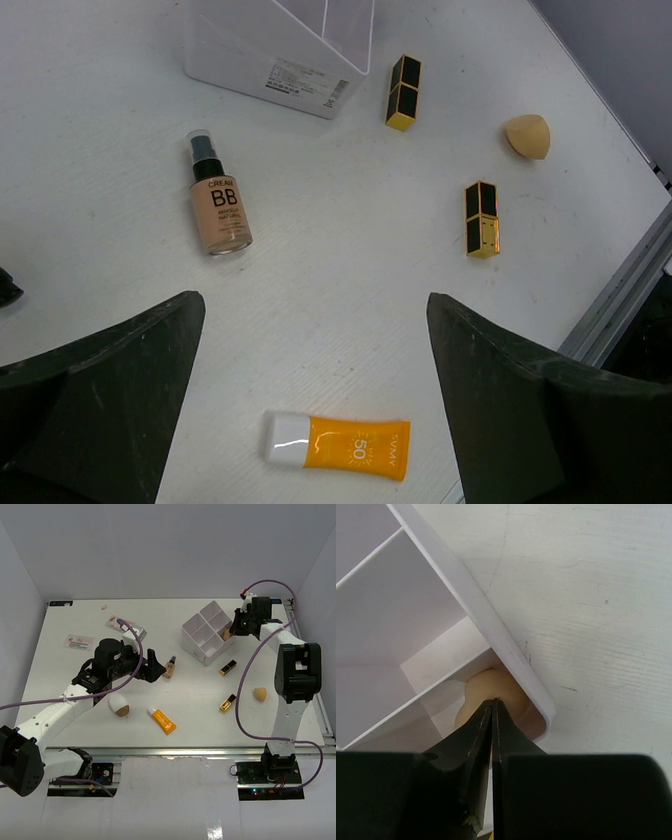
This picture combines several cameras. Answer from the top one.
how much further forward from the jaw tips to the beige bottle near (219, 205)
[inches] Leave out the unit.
5.3
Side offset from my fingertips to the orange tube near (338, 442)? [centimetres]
right 1.3
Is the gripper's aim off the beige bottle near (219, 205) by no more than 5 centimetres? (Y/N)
N
